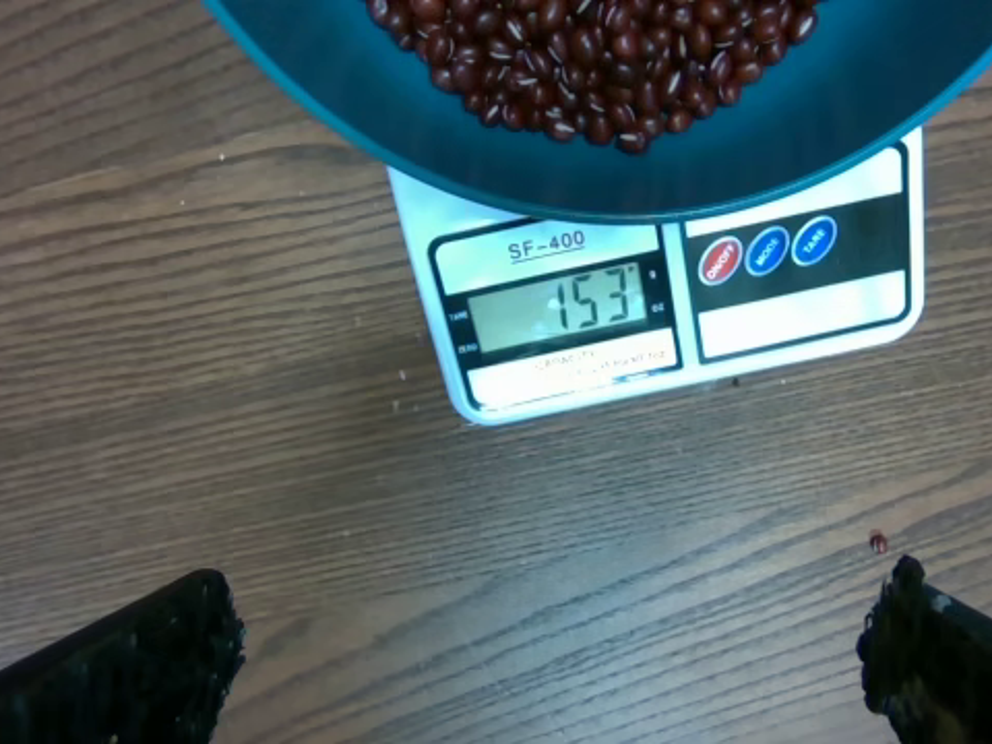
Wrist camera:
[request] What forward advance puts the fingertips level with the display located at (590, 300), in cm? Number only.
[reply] 12.3
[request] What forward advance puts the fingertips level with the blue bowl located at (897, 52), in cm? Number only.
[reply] 8.0
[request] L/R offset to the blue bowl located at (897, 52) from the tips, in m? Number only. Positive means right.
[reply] +0.068
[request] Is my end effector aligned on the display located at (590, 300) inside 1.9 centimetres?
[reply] yes
